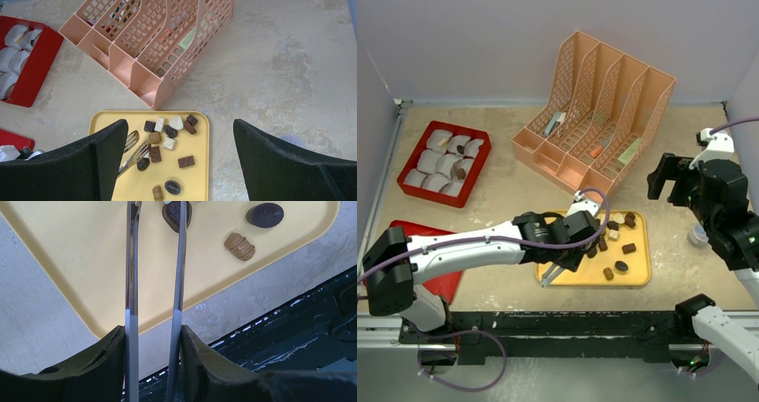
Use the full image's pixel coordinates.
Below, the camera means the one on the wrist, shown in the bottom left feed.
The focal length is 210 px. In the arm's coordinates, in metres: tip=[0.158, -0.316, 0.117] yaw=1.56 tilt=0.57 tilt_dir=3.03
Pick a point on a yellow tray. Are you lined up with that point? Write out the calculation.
Yellow tray: at (52, 233)
Going straight down, the gripper lands at: (152, 292)
Gap right in the image ~ -0.105 m
Gap up in the image ~ 0.066 m
Image right, in the arm's axes = (cos(yaw), sin(yaw)) = (cos(1.56), sin(1.56)) = (0.011, 1.000)
Image up, in the arm's axes = (-sin(yaw), cos(yaw)) = (-1.000, 0.011)
Move = gap right * image right + gap up * image up = -0.105 * (0.011, 1.000) + 0.066 * (-1.000, 0.011) = (-0.067, -0.104) m
New position = tip + move = (0.158, -0.316) + (-0.067, -0.104) = (0.091, -0.420) m
Length of the move = sqrt((-0.067)**2 + (-0.104)**2) = 0.124 m
Lined up (within 0.02 m)? 0.124 >= 0.02, so no
